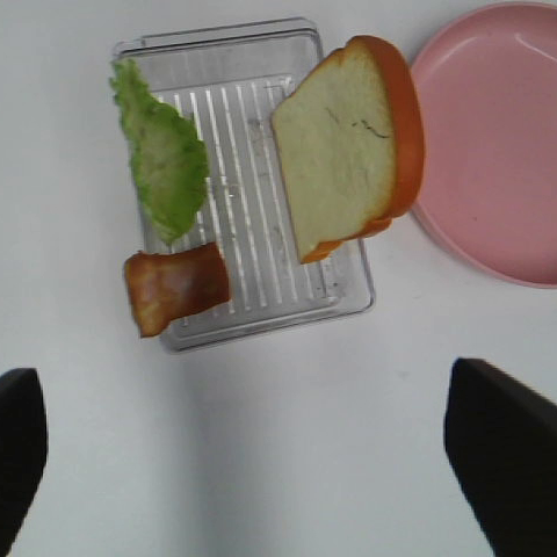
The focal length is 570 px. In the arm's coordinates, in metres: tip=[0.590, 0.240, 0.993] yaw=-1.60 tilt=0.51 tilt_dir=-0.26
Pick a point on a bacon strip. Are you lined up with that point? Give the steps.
Bacon strip: pixel (179, 284)
Going straight down, the gripper lands at: (181, 353)
Offset right in the picture: about -0.003 m
Offset up in the picture: about 0.045 m
Picture right, in the arm's axes = (cos(yaw), sin(yaw)) = (cos(-1.60), sin(-1.60)) = (-0.029, -1.000)
Picture up, in the arm's axes = (-sin(yaw), cos(yaw)) = (1.000, -0.029)
Move = offset right * picture right + offset up * picture up = -0.003 * (-0.029, -1.000) + 0.045 * (1.000, -0.029) = (0.045, 0.002) m
New position = tip + move = (0.590, 0.240) + (0.045, 0.002) = (0.635, 0.242) m
Distance to move = sqrt(0.045^2 + 0.002^2) = 0.045 m
Lined up (within 0.02 m)? 0.045 >= 0.02, so no
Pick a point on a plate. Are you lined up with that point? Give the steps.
Plate: pixel (516, 80)
Going straight down, the gripper lands at: (181, 353)
Offset right in the picture: about 0.248 m
Offset up in the picture: about 0.207 m
Picture right, in the arm's axes = (cos(yaw), sin(yaw)) = (cos(-1.60), sin(-1.60)) = (-0.029, -1.000)
Picture up, in the arm's axes = (-sin(yaw), cos(yaw)) = (1.000, -0.029)
Move = offset right * picture right + offset up * picture up = 0.248 * (-0.029, -1.000) + 0.207 * (1.000, -0.029) = (0.200, -0.254) m
New position = tip + move = (0.590, 0.240) + (0.200, -0.254) = (0.790, -0.014) m
Distance to move = sqrt(0.200^2 + (-0.254)^2) = 0.323 m
Lined up (within 0.02 m)? 0.323 >= 0.02, so no
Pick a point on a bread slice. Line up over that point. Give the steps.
Bread slice: pixel (349, 127)
Going straight down, the gripper lands at: (181, 353)
Offset right in the picture: about 0.082 m
Offset up in the picture: about 0.125 m
Picture right, in the arm's axes = (cos(yaw), sin(yaw)) = (cos(-1.60), sin(-1.60)) = (-0.029, -1.000)
Picture up, in the arm's axes = (-sin(yaw), cos(yaw)) = (1.000, -0.029)
Move = offset right * picture right + offset up * picture up = 0.082 * (-0.029, -1.000) + 0.125 * (1.000, -0.029) = (0.123, -0.086) m
New position = tip + move = (0.590, 0.240) + (0.123, -0.086) = (0.713, 0.154) m
Distance to move = sqrt(0.123^2 + (-0.086)^2) = 0.150 m
Lined up to begin with (within 0.02 m)? 0.150 >= 0.02, so no
